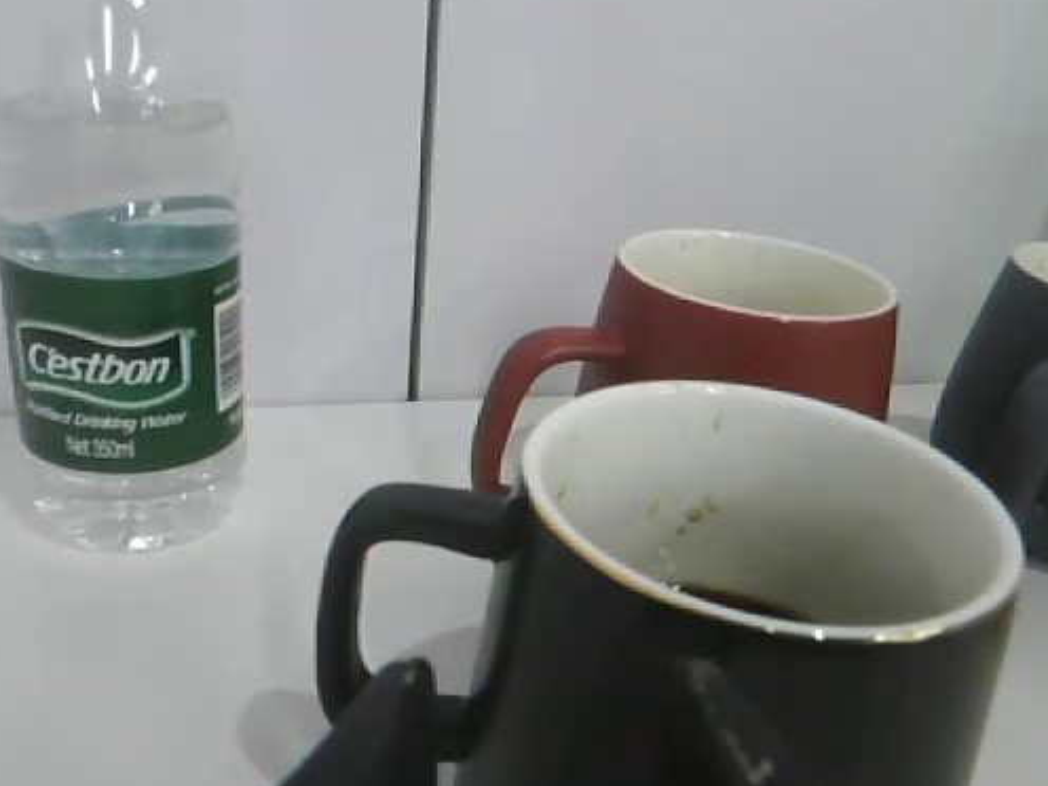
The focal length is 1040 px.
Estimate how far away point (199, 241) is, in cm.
26.0
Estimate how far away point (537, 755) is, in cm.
16.1
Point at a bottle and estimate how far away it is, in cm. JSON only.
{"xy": [108, 155], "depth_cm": 24.7}
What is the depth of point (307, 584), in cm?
28.1
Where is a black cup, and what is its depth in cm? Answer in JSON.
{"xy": [784, 501], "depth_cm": 20.8}
